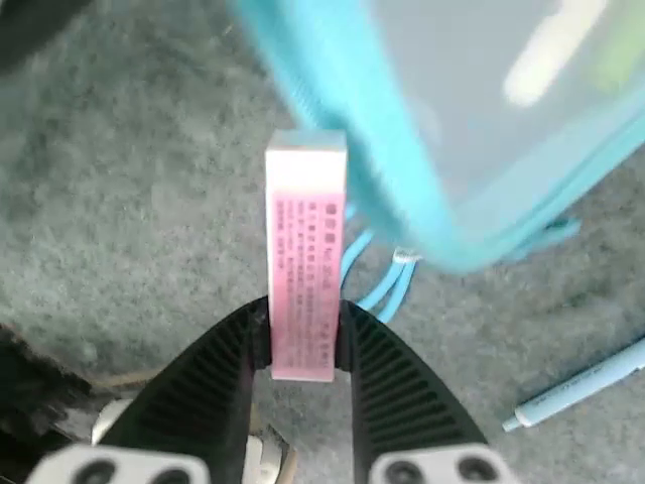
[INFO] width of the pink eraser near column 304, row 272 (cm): 2
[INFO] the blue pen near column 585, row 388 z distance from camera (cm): 23
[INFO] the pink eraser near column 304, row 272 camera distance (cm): 11
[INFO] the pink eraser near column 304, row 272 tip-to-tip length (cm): 7
